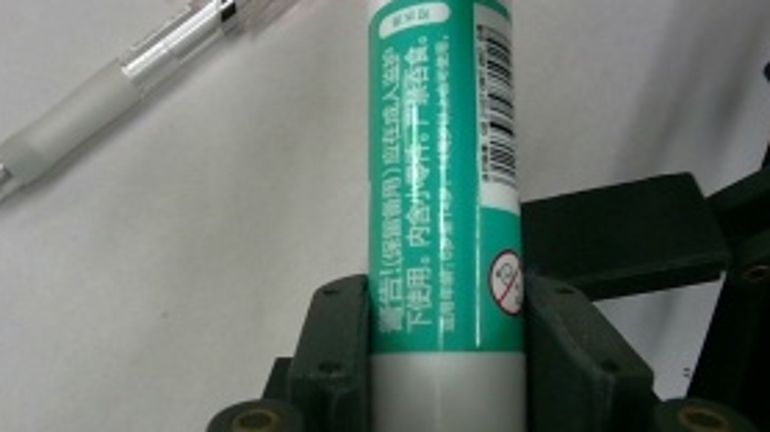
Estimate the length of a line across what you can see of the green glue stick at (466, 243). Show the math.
Actual size ≈ 2.1 cm
Edges: (369, 243), (522, 243)
Size in the image = 522 − 369 = 153 px
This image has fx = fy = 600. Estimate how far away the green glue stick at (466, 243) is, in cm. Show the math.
Depth = focal length × actual size / size in the image = 600 × 2.1 / 153 = 8.2 cm
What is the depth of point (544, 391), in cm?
7.8
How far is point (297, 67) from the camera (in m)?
0.178
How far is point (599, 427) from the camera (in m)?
0.065
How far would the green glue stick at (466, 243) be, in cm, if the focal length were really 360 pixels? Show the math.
Depth = focal length × actual size / size in the image = 360 × 2.1 / 153 = 4.9 cm
